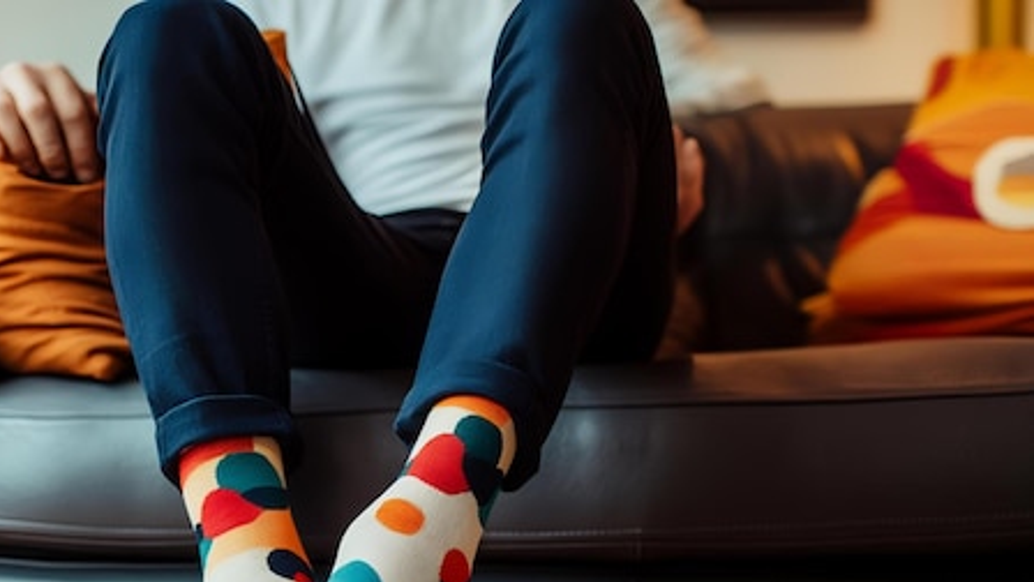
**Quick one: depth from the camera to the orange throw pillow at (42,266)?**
2.418 meters

